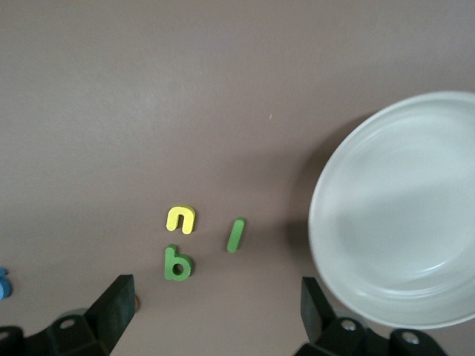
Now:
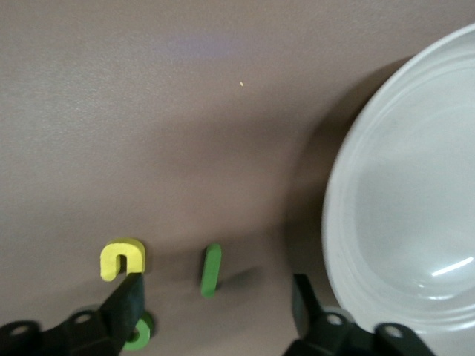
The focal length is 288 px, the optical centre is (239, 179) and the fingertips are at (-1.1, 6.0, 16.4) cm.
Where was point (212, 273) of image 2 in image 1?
[236, 237]
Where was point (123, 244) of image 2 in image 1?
[183, 208]
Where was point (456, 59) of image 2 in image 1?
[415, 114]
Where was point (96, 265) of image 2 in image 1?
[165, 218]
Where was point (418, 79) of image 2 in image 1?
[386, 125]
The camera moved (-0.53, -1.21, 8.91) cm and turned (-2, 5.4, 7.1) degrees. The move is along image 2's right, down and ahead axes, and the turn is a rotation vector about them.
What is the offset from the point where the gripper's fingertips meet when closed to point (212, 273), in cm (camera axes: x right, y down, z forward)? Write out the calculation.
Match in image 1: (236, 237)
Lens distortion: small
Corrected for the turn = (236, 237) rotated by (2, -5.4, -7.1) degrees = (215, 228)
Shift in y = 228 - 273 = -45 px
Pixels from centre = 228 - 179 = 49 px
Depth = (focal length × move down - pixels from centre × move ahead) / shift = (288 × (-1.21) - 49 × 8.91) / (-45) = (-348.48 - 436.59) / (-45) = -785.07 / (-45) = 17.4 cm
Right of the camera = (x - centre x) × depth / focal length = (212 - 239) × 17.4 / 288 = -1.6 cm
Down from the camera = (y - centre y) × depth / focal length = (273 - 179) × 17.4 / 288 = 5.7 cm
Offset = (right, down, depth) - fingertips = (-1.6, 5.7, 17.4) - (-1.1, 6.0, 16.4) = (-0.5, -0.3, 1.0) cm
If I closed now, would that point be between the fingertips? maybe
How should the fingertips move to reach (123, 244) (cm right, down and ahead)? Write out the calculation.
Match in image 1: (183, 208)
Lens distortion: small
Corrected for the turn = (183, 208) rotated by (2, -5.4, -7.1) degrees = (158, 207)
Shift in y = 207 - 244 = -37 px
Pixels from centre = 207 - 179 = 28 px
Depth = (focal length × move down - pixels from centre × move ahead) / shift = (288 × (-1.21) - 28 × 8.91) / (-37) = (-348.48 - 249.48) / (-37) = -597.96 / (-37) = 16.2 cm
Right of the camera = (x - centre x) × depth / focal length = (123 - 239) × 16.2 / 288 = -6.5 cm
Down from the camera = (y - centre y) × depth / focal length = (244 - 179) × 16.2 / 288 = 3.7 cm
Offset = (right, down, depth) - fingertips = (-6.5, 3.7, 16.2) - (-1.1, 6.0, 16.4) = (-5.4, -2.3, -0.2) cm
If I closed now, would that point be between the fingertips? no
